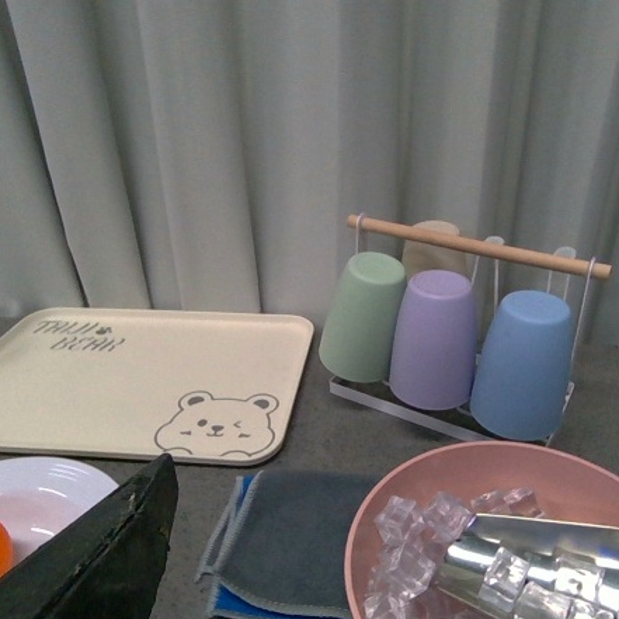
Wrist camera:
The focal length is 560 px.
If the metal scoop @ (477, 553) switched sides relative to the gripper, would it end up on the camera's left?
Yes.

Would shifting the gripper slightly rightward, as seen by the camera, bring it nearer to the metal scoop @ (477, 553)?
Yes.

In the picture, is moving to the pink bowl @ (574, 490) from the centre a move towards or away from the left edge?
Away from.

